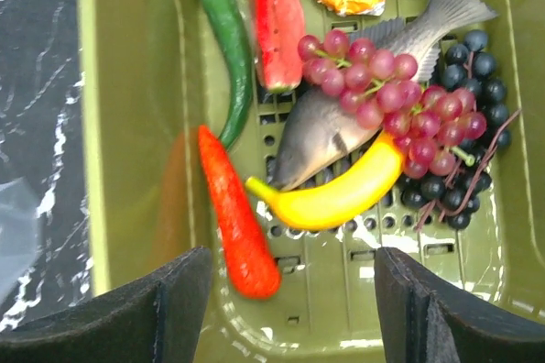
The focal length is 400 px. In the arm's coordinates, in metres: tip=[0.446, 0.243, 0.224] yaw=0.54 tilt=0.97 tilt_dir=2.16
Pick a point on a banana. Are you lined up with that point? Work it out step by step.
Banana: pixel (314, 208)
Where the gripper would land if it went straight down: (312, 247)
Offset right in the picture ≈ 0.004 m
Offset up in the picture ≈ 0.029 m
Picture right, in the arm's axes = (cos(yaw), sin(yaw)) = (cos(0.54), sin(0.54)) = (0.858, 0.514)
Picture up, in the arm's axes = (-sin(yaw), cos(yaw)) = (-0.514, 0.858)
Move = offset right × picture right + offset up × picture up = 0.004 × (0.858, 0.514) + 0.029 × (-0.514, 0.858) = (-0.011, 0.027) m
Goal = tip + move = (0.446, 0.243) + (-0.011, 0.027) = (0.435, 0.270) m
Length of the move = √((-0.011)² + 0.027²) = 0.029 m
Lined up (within 0.02 m)? 0.029 ≥ 0.02, so no
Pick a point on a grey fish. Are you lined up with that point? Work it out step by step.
Grey fish: pixel (322, 135)
Where the gripper would land if it went straight down: (312, 247)
Offset right in the picture ≈ 0.010 m
Offset up in the picture ≈ 0.083 m
Picture right, in the arm's axes = (cos(yaw), sin(yaw)) = (cos(0.54), sin(0.54)) = (0.858, 0.514)
Picture up, in the arm's axes = (-sin(yaw), cos(yaw)) = (-0.514, 0.858)
Move = offset right × picture right + offset up × picture up = 0.010 × (0.858, 0.514) + 0.083 × (-0.514, 0.858) = (-0.034, 0.076) m
Goal = tip + move = (0.446, 0.243) + (-0.034, 0.076) = (0.412, 0.319) m
Length of the move = √((-0.034)² + 0.076²) = 0.083 m
Lined up (within 0.02 m)? 0.083 ≥ 0.02, so no
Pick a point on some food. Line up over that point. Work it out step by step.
Food: pixel (252, 269)
Where the gripper would land if it went straight down: (312, 247)
Offset right in the picture ≈ -0.043 m
Offset up in the picture ≈ -0.016 m
Picture right, in the arm's axes = (cos(yaw), sin(yaw)) = (cos(0.54), sin(0.54)) = (0.858, 0.514)
Picture up, in the arm's axes = (-sin(yaw), cos(yaw)) = (-0.514, 0.858)
Move = offset right × picture right + offset up × picture up = -0.043 × (0.858, 0.514) + (-0.016) × (-0.514, 0.858) = (-0.029, -0.036) m
Goal = tip + move = (0.446, 0.243) + (-0.029, -0.036) = (0.417, 0.207) m
Length of the move = √((-0.029)² + (-0.036)²) = 0.046 m
Already lined up (within 0.02 m)? 0.046 ≥ 0.02, so no
